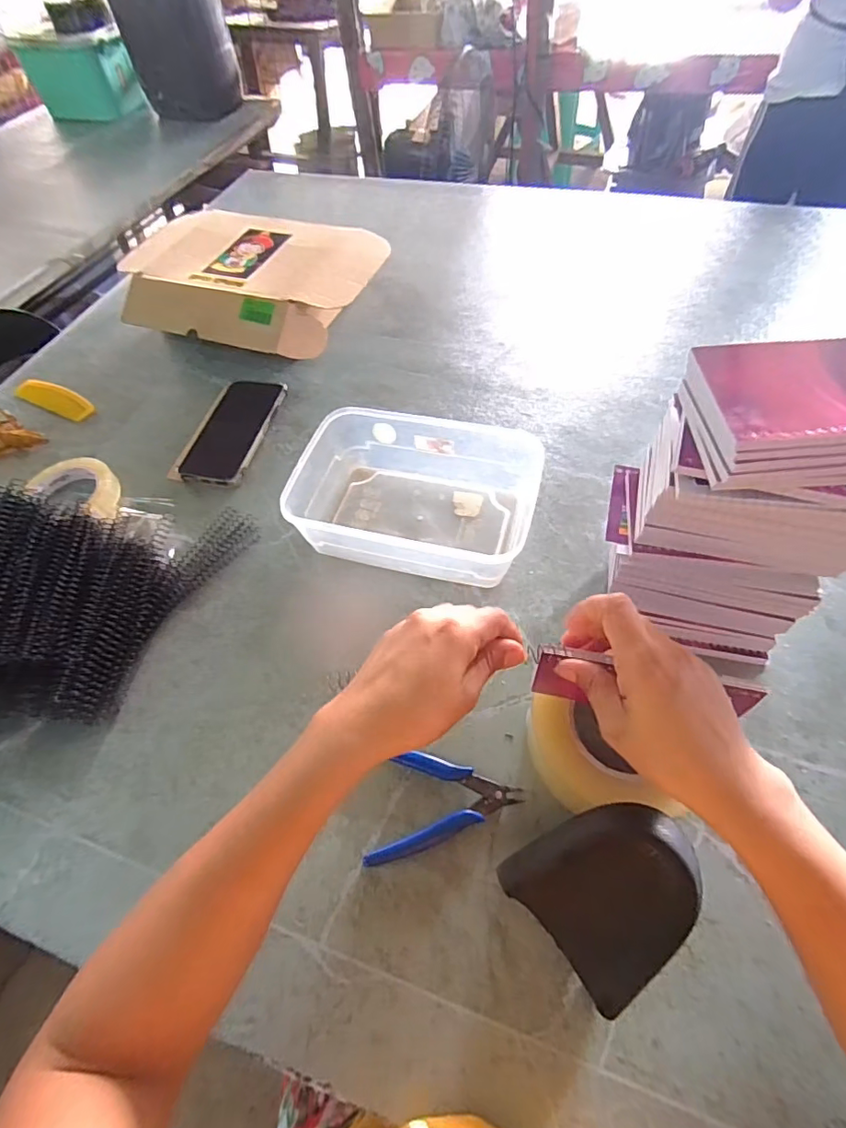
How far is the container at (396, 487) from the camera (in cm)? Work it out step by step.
Edge pixels: (291, 472), (533, 516)
Actual span parallel to the image plane ≈ 24.9 cm
Apparent span = √((533 - 291)² + (516 - 472)²) = 246 px
Focal length ≈ 520 px
Depth = focal length · actual span / apparent span = 520 · 24.9 / 246 = 52.6 cm
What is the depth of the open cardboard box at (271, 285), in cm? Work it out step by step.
Edge pixels: (118, 266), (355, 298)
Actual span parallel to the image plane ≈ 35.6 cm
Apparent span = √((355 - 118)² + (298 - 266)²) = 239 px
Depth = focal length · actual span / apparent span = 520 · 35.6 / 239 = 77.5 cm
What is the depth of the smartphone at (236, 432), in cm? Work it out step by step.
Edge pixels: (267, 382), (202, 482)
Actual span parallel to the image plane ≈ 14.7 cm
Apparent span = √((267 - 202)² + (482 - 382)²) = 119 px
Depth = focal length · actual span / apparent span = 520 · 14.7 / 119 = 64.2 cm
